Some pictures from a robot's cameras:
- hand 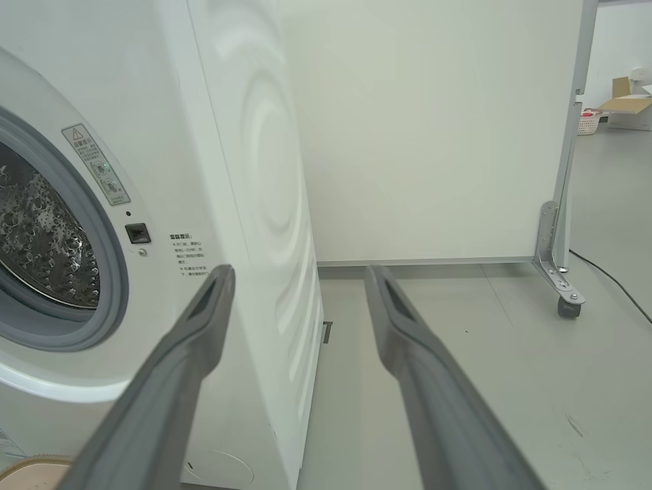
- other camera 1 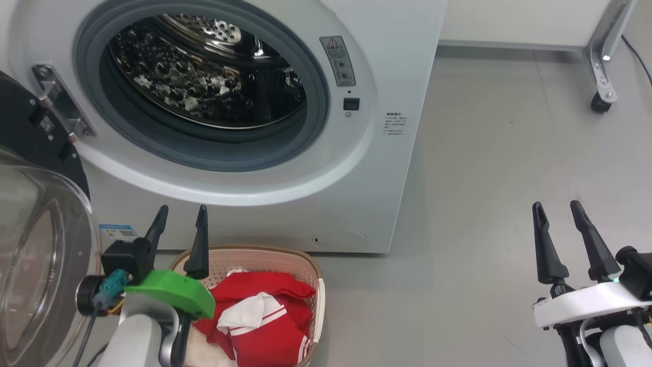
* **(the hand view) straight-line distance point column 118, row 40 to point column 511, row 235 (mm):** 956
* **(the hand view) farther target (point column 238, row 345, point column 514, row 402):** point column 514, row 402
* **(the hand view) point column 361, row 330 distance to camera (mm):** 866
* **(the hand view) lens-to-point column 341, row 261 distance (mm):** 1026
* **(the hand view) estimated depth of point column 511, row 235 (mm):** 940
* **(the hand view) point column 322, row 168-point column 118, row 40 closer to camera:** point column 118, row 40
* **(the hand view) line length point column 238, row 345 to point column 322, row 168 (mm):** 648
